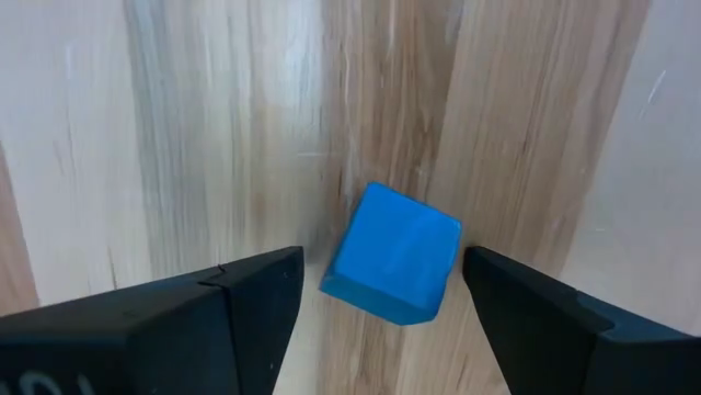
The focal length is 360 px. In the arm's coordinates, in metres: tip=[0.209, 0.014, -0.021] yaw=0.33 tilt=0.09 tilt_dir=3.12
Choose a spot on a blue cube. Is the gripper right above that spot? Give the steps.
Blue cube: at (393, 255)
Spot straight below the gripper: (386, 263)
Error right in the image ~ 0.001 m
Error up in the image ~ 0.012 m
Image right, in the arm's axes = (cos(yaw), sin(yaw)) = (cos(0.33), sin(0.33)) = (0.946, 0.324)
Image up, in the arm's axes = (-sin(yaw), cos(yaw)) = (-0.324, 0.946)
Move = error right * image right + error up * image up = 0.001 * (0.946, 0.324) + 0.012 * (-0.324, 0.946) = (-0.003, 0.012) m
New position = tip + move = (0.209, 0.014) + (-0.003, 0.012) = (0.206, 0.026) m
Distance to move = sqrt((-0.003)**2 + 0.012**2) = 0.012 m
Lined up (within 0.02 m)? 0.012 < 0.02, so yes
